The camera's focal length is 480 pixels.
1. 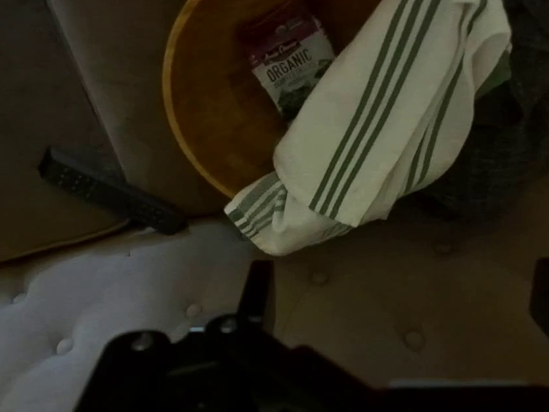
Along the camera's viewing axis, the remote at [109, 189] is 64.4 centimetres out.
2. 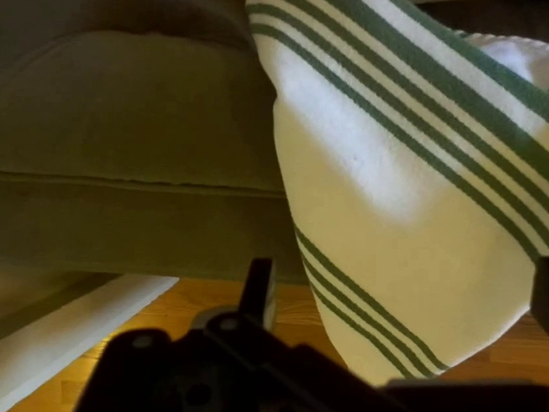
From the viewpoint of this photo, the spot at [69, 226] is 35.4 centimetres away.
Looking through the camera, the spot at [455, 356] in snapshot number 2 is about 29.1 centimetres away.
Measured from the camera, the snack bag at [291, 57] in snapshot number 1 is 52.4 centimetres away.
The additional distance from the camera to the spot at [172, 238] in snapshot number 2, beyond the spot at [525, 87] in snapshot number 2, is 8.2 centimetres.
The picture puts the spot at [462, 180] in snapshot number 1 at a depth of 48.9 centimetres.
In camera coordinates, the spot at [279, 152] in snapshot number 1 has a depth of 53.8 centimetres.
